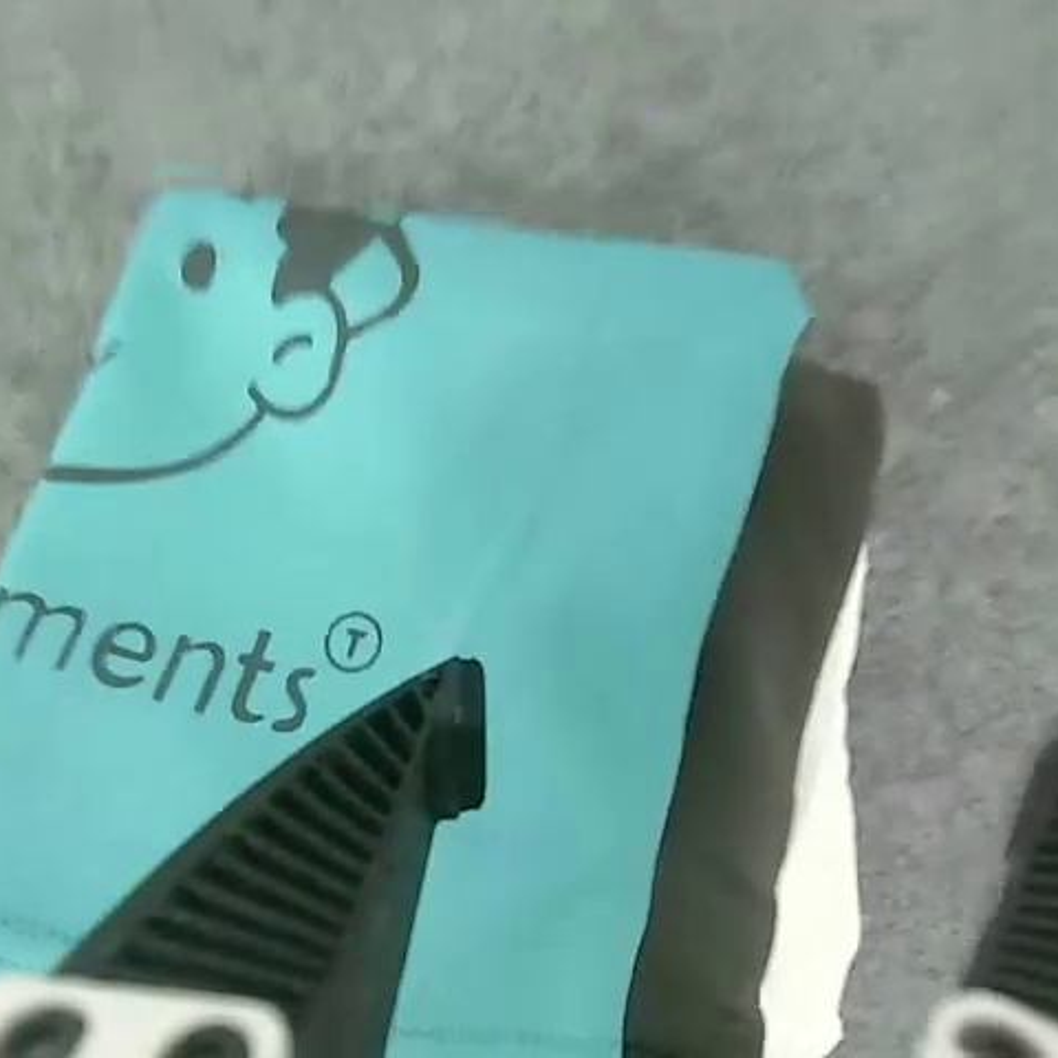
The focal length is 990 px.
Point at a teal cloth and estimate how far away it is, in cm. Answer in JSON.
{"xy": [366, 450], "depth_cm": 19.5}
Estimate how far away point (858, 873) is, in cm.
27.2
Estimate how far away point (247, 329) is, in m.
0.202
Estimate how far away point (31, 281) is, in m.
0.269
